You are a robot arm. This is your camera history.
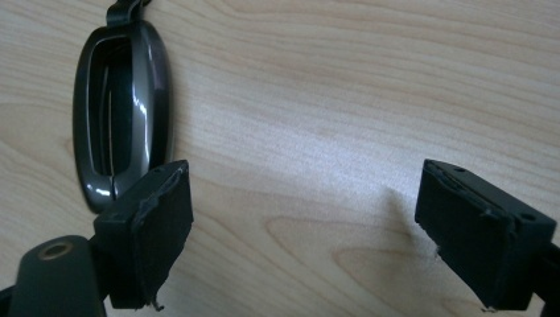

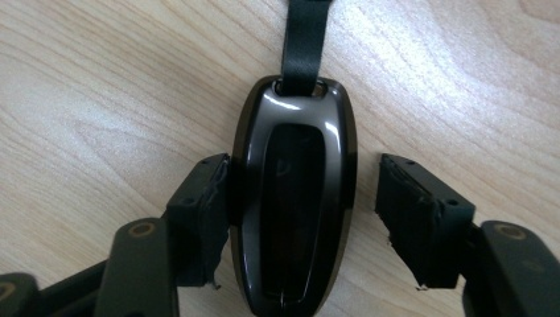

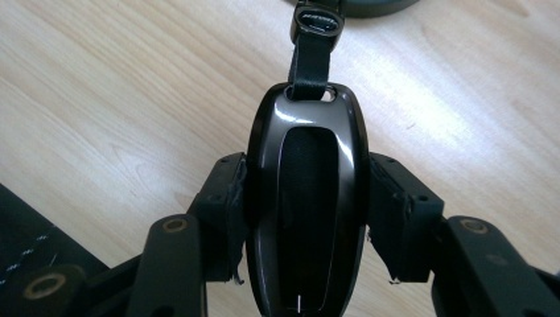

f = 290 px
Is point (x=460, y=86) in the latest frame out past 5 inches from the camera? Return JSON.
{"estimate": true}
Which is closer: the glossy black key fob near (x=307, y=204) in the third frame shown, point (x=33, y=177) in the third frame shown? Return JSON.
{"estimate": "glossy black key fob near (x=307, y=204) in the third frame shown"}
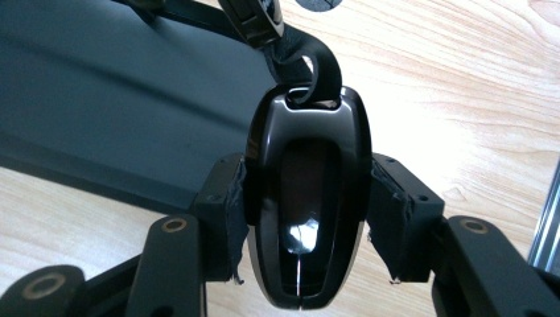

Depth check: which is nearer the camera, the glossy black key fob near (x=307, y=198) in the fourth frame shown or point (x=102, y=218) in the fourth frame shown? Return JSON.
{"estimate": "glossy black key fob near (x=307, y=198) in the fourth frame shown"}
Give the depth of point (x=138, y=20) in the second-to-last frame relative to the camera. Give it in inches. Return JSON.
{"estimate_in": 9.6}
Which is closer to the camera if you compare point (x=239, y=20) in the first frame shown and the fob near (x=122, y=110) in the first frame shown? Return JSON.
{"estimate": "fob near (x=122, y=110) in the first frame shown"}
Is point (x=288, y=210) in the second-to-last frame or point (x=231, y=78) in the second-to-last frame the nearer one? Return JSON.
{"estimate": "point (x=288, y=210) in the second-to-last frame"}
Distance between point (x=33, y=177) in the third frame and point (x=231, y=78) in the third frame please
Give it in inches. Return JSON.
{"estimate_in": 8.4}
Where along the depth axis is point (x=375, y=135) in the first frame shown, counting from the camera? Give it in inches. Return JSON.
{"estimate_in": 4.8}
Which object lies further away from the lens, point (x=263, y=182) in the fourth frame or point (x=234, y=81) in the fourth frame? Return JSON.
{"estimate": "point (x=234, y=81) in the fourth frame"}
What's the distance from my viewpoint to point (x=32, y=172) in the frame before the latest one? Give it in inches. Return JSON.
{"estimate_in": 10.6}
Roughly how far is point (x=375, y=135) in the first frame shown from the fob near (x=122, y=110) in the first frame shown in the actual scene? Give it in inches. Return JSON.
{"estimate_in": 4.3}
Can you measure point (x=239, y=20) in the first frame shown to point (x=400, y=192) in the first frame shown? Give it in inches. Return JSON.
{"estimate_in": 4.5}
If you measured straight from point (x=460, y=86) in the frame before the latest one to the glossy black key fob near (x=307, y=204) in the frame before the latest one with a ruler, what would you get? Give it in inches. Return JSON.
{"estimate_in": 7.9}
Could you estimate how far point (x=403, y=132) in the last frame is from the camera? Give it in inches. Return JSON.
{"estimate_in": 9.5}
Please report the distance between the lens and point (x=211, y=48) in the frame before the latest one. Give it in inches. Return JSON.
{"estimate_in": 9.4}
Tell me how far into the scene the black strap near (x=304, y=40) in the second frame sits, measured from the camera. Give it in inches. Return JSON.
{"estimate_in": 2.8}
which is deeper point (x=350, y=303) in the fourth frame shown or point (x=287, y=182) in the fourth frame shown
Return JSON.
{"estimate": "point (x=350, y=303) in the fourth frame shown"}
